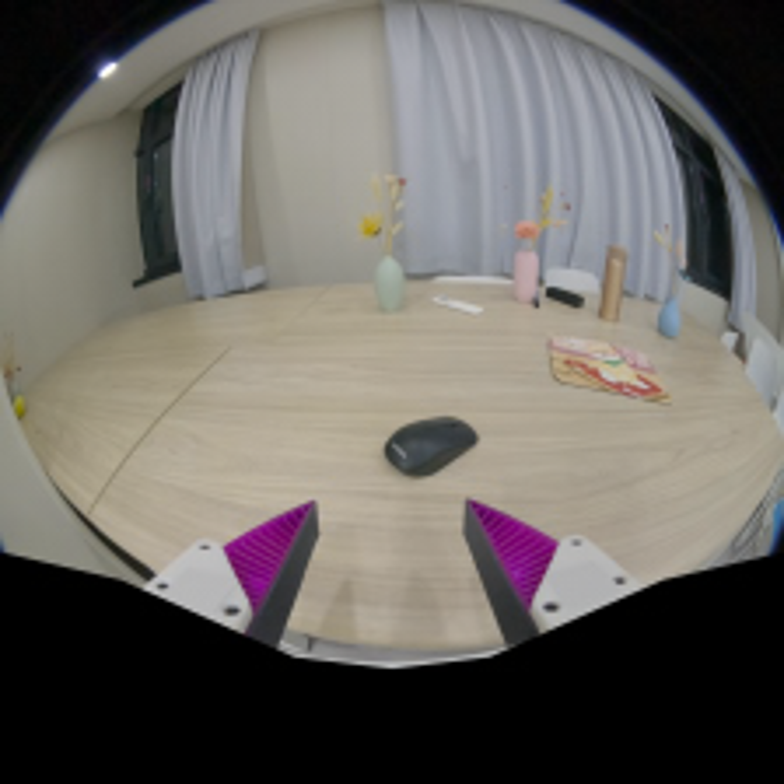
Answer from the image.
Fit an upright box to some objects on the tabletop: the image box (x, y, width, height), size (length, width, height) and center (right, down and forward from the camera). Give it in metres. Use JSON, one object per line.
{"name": "black computer mouse", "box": [385, 416, 95, 60], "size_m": [0.095, 0.049, 0.030], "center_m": [0.043, 0.058, 0.321]}

